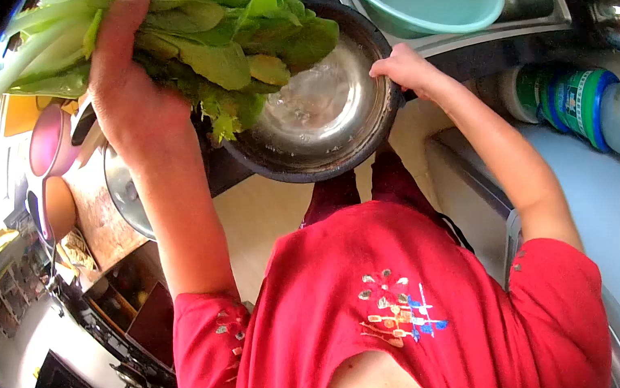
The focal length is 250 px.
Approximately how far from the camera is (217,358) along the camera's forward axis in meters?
0.174

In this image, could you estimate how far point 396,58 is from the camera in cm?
28.3

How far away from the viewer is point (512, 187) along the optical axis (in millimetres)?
222

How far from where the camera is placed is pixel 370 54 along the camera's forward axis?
33.7cm

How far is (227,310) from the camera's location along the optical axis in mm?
212

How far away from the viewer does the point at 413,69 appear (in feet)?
0.895

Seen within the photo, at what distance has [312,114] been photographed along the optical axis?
1.383 ft

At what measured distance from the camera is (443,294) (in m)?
0.167

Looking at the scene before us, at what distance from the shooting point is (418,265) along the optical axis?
0.199 meters

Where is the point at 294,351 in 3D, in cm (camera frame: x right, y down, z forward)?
(-1.6, 12.4, 16.9)

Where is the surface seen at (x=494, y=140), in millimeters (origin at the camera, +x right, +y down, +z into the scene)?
(210, -68, 226)

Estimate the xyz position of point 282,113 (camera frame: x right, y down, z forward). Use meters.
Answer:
(-0.051, -0.142, 0.422)
